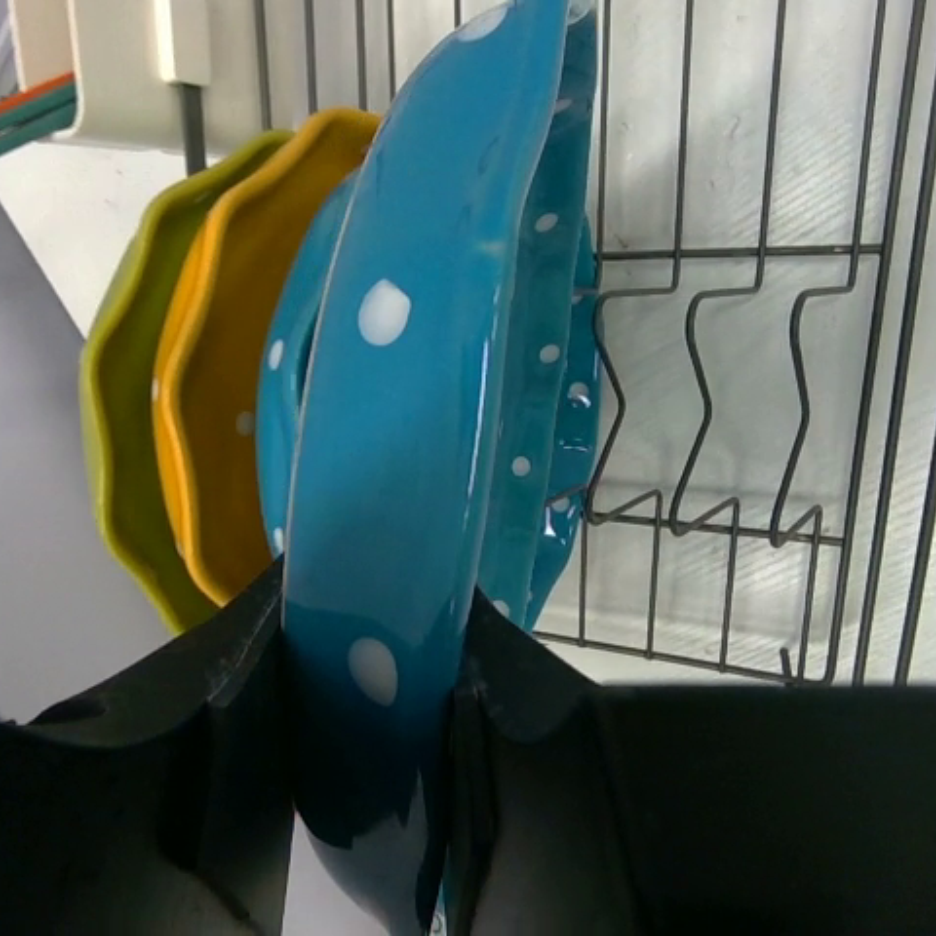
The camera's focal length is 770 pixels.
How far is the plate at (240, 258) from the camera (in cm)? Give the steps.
Actual size ≈ 12.5 cm
Opposite edges: (185, 566), (292, 137)
Size in the image = √((292 − 185)² + (566 − 137)²) = 442 px
Distance = focal length × actual size ÷ size in the image = 770 × 12.5 ÷ 442 = 21.8 cm
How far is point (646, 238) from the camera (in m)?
0.310
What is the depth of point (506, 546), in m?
0.233
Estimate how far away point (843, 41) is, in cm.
26.9
